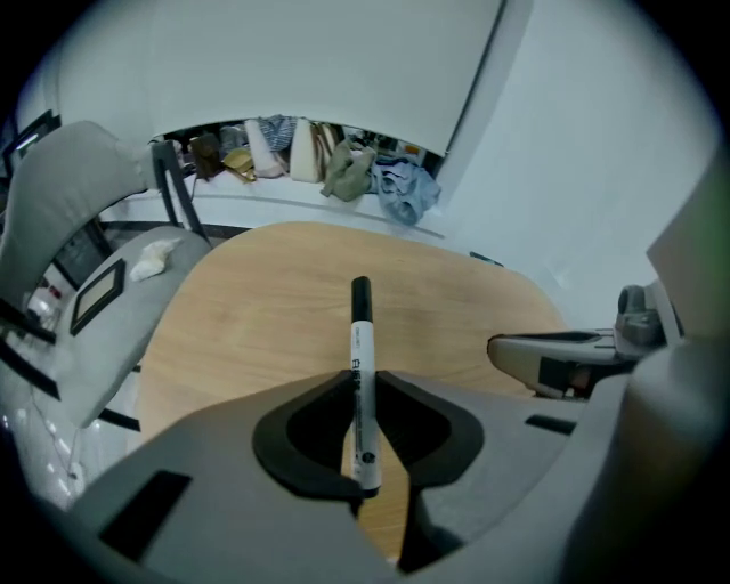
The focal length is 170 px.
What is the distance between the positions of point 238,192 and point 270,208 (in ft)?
0.57

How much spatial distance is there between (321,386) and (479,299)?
349mm

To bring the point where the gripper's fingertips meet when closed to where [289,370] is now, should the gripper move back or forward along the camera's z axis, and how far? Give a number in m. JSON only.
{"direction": "forward", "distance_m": 0.056}

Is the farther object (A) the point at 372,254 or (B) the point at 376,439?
(A) the point at 372,254

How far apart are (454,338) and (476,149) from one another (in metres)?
0.76

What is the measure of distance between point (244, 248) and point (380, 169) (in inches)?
28.64

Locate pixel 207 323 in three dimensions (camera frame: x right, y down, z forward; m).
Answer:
(-0.197, 0.044, 0.170)

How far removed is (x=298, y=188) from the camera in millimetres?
663

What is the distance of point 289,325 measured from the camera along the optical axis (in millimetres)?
198

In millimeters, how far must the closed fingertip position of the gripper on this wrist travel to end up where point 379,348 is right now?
98

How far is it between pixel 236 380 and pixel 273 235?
249 mm

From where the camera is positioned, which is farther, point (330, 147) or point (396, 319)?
point (330, 147)

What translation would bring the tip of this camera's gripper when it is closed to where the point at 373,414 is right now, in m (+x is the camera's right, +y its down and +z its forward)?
(-0.002, 0.027, -0.015)

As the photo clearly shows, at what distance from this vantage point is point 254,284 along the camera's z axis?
222mm

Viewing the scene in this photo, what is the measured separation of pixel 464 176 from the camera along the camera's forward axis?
23.66 inches

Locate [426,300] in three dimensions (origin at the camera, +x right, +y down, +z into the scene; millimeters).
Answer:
(102, 21, 276)

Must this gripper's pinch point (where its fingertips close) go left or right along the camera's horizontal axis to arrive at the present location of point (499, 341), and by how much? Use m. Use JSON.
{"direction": "right", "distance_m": 0.107}

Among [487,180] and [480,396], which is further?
[487,180]

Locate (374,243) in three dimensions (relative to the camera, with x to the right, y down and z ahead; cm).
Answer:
(2.1, -9.0, 34.3)

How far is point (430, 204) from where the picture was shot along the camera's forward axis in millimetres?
747

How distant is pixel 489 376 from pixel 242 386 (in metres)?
0.32

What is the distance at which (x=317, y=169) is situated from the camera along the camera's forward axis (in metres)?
0.62

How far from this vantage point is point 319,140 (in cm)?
57.2

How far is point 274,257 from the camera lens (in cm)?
26.2

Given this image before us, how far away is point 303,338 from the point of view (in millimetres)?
193

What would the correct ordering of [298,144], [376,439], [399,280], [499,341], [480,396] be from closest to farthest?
[480,396] → [376,439] → [499,341] → [399,280] → [298,144]

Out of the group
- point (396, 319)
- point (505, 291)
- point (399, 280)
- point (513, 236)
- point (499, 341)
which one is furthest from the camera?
point (513, 236)
